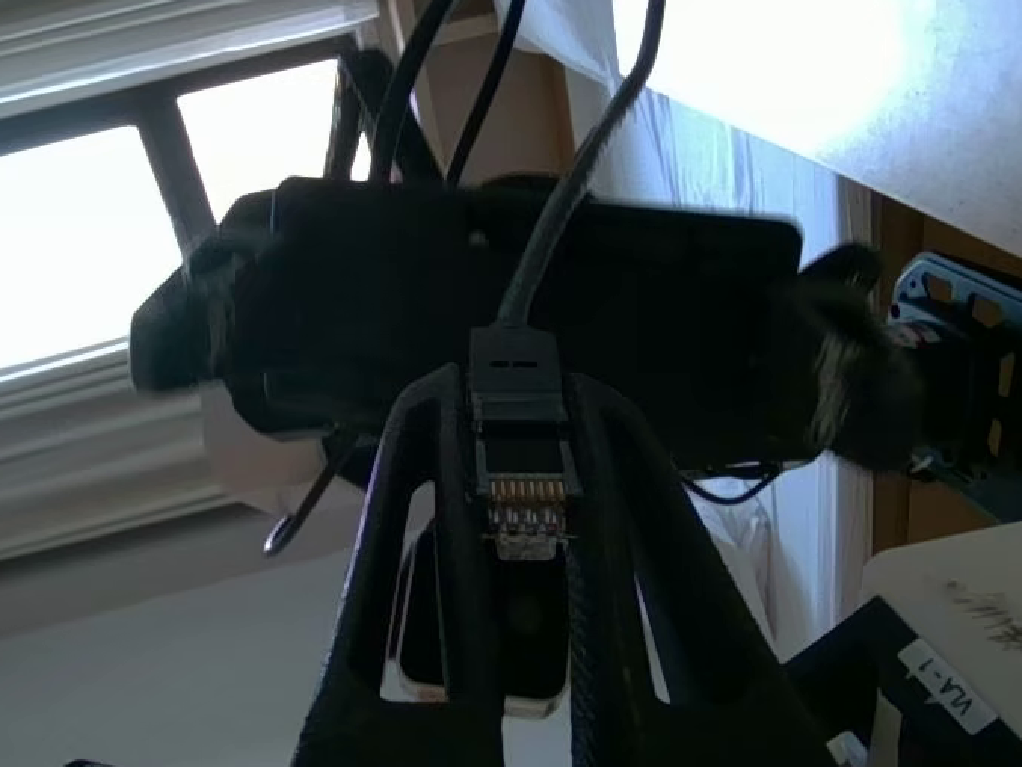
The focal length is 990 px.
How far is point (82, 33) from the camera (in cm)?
233.0
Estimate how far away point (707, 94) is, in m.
0.958
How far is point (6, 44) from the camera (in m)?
2.298
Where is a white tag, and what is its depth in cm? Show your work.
Location: (954, 695)
Edges: (905, 646), (984, 725)
Size in pixels = √((984 - 905)² + (725 - 646)²) = 112 px
Actual size ≈ 3.4 cm
Distance from the camera = focal length × actual size / size in pixels = 990 × 3.4 / 112 = 30.1 cm
